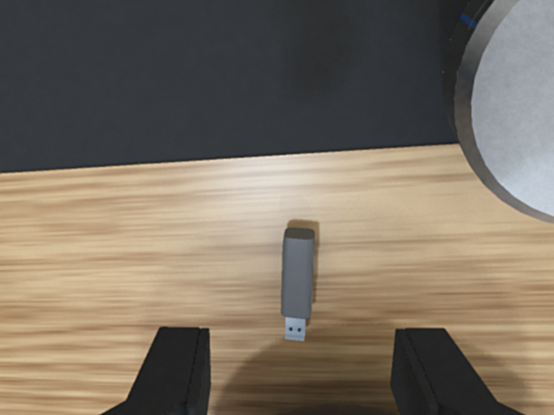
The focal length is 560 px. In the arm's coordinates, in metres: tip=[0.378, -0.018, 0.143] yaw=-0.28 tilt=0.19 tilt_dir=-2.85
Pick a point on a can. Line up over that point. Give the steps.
Can: pixel (552, 99)
Going straight down, the gripper lands at: (324, 192)
Gap right in the image ~ 0.061 m
Gap up in the image ~ 0.049 m
Image right, in the arm's axes = (cos(yaw), sin(yaw)) = (cos(-0.28), sin(-0.28)) = (0.961, -0.276)
Image up, in the arm's axes = (-sin(yaw), cos(yaw)) = (0.276, 0.961)
Move = gap right * image right + gap up * image up = 0.061 * (0.961, -0.276) + 0.049 * (0.276, 0.961) = (0.072, 0.030) m
Goal = tip + move = (0.378, -0.018) + (0.072, 0.030) = (0.450, 0.012) m
Distance to move = sqrt(0.072**2 + 0.030**2) = 0.078 m
Already lined up (within 0.02 m)? 0.078 >= 0.02, so no
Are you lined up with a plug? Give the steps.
Plug: pixel (297, 279)
Going straight down, the gripper lands at: (324, 192)
Gap right in the image ~ -0.008 m
Gap up in the image ~ -0.034 m
Image right, in the arm's axes = (cos(yaw), sin(yaw)) = (cos(-0.28), sin(-0.28)) = (0.961, -0.276)
Image up, in the arm's axes = (-sin(yaw), cos(yaw)) = (0.276, 0.961)
Move = gap right * image right + gap up * image up = -0.008 * (0.961, -0.276) + (-0.034) * (0.276, 0.961) = (-0.017, -0.030) m
Goal = tip + move = (0.378, -0.018) + (-0.017, -0.030) = (0.361, -0.048) m
Distance to move = sqrt((-0.017)**2 + (-0.030)**2) = 0.034 m
Lined up (within 0.02 m)? 0.034 >= 0.02, so no
